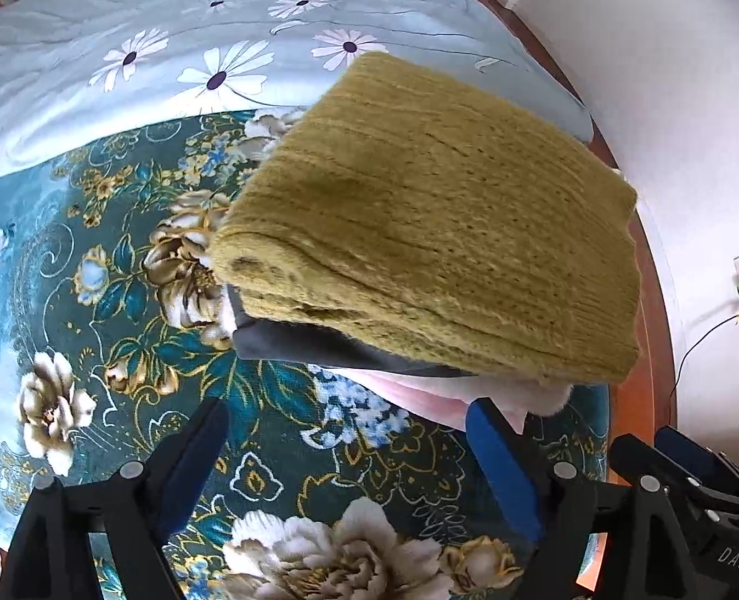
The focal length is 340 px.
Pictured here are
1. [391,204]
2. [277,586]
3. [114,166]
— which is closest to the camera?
[391,204]

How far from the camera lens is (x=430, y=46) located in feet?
1.54

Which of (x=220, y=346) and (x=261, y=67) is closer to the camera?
(x=220, y=346)

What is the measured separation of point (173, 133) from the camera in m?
0.41

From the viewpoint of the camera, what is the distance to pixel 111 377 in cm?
28.8

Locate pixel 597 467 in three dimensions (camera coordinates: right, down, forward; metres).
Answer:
(0.323, 0.228, 0.346)

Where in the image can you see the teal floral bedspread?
[18,318]

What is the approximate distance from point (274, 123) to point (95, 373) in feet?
1.35

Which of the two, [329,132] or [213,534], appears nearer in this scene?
[329,132]

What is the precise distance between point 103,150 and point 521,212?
0.59 meters

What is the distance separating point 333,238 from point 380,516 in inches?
10.66

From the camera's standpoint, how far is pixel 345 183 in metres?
0.15

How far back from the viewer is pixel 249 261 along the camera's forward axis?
146mm

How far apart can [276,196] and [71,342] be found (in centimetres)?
36.7

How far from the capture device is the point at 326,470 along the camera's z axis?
11.39 inches

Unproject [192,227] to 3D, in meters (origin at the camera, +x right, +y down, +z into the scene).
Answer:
(-0.210, -0.088, 0.359)

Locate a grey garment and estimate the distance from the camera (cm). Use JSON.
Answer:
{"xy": [303, 345], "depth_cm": 19.4}

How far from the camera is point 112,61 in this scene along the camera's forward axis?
38.5 cm

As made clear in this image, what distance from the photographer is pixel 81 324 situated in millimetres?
300
